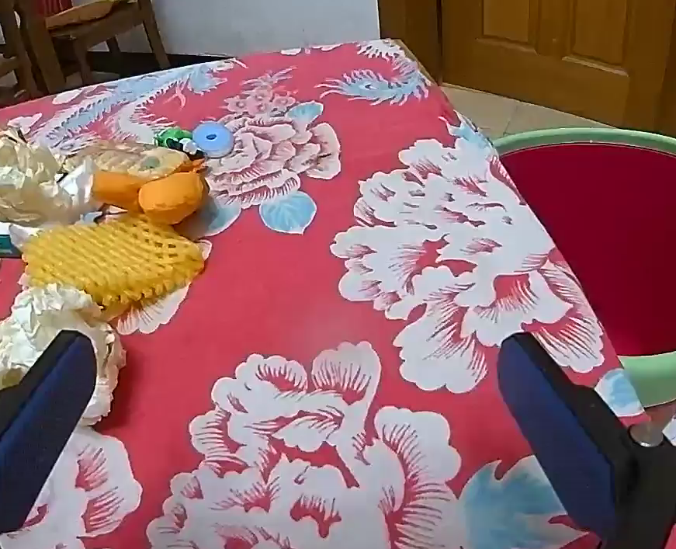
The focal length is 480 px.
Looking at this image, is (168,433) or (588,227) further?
(588,227)

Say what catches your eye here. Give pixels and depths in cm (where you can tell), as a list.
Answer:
- cloth (304, 498): 15.3 cm
- foam nets (110, 262)

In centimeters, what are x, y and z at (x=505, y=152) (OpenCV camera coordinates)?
(13.6, -9.4, 35.9)

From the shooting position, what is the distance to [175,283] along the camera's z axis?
228 mm

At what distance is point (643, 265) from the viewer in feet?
1.253

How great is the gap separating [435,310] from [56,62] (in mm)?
1469

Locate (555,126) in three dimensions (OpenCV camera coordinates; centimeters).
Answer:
(68.8, -43.5, 132.9)

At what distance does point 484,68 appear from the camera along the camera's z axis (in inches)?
57.42

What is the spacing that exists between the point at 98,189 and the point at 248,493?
0.603 ft

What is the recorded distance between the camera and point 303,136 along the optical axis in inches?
12.86

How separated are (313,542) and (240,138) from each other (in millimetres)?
274

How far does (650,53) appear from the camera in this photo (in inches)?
42.84

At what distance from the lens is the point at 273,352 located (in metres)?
0.199

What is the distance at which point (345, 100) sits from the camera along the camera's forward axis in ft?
1.193

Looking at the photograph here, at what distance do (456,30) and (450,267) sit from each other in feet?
4.883

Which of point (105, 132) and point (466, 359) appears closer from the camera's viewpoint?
point (466, 359)

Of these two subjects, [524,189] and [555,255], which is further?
[524,189]

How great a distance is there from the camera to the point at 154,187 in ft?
0.747
